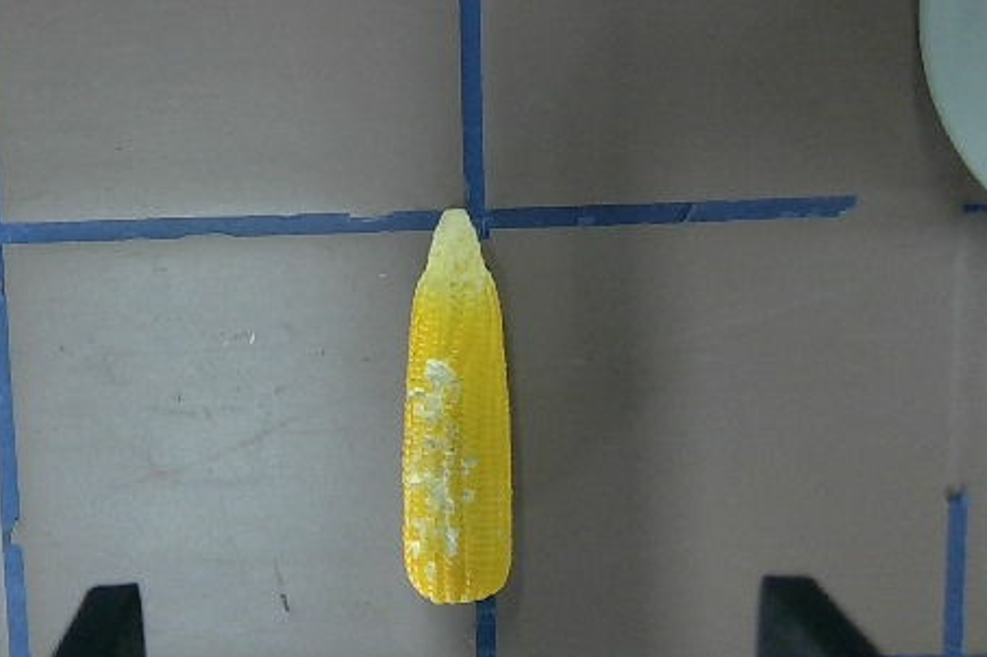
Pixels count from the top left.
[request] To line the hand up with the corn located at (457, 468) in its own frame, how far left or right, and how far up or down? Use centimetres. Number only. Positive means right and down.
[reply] (+3.1, +8.2)
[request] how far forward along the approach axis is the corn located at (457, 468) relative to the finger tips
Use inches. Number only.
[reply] 12.1
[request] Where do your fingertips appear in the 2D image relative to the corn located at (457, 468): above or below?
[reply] below
